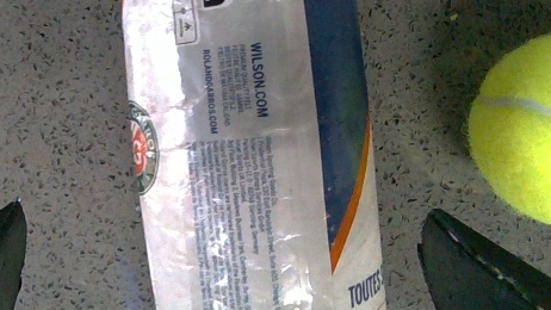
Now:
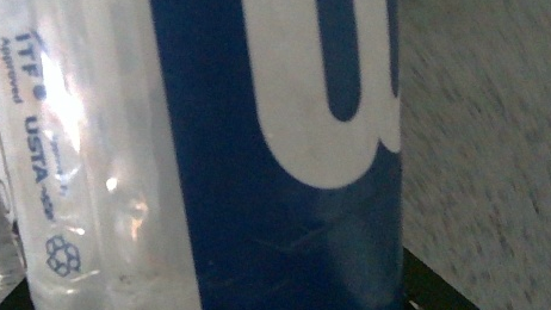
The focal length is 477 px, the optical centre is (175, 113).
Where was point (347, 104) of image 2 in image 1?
moved
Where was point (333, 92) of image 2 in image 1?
moved
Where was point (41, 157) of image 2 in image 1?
moved
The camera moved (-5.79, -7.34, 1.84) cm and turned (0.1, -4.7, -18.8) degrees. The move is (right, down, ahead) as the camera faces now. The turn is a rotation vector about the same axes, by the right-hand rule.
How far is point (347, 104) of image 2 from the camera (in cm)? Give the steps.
In image 1: it moved, so can't triangulate
Depth ≈ 6.1 cm
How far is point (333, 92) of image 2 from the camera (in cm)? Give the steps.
In image 1: it moved, so can't triangulate
Depth ≈ 6.0 cm
